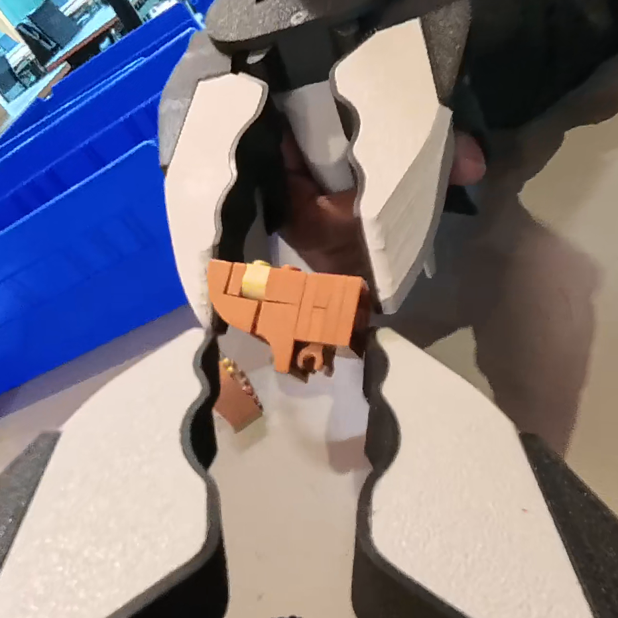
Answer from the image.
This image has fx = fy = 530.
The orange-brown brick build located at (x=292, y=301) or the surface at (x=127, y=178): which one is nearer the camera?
The orange-brown brick build located at (x=292, y=301) sits closer.
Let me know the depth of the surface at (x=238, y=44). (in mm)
I'd estimate 189 mm.
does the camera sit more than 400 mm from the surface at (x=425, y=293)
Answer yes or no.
no
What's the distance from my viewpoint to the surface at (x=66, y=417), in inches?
I'd estimate 13.3 in.
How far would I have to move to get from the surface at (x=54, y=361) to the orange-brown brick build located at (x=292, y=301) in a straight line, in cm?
Straight line: 32.7 cm.
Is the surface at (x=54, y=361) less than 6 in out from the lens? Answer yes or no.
no
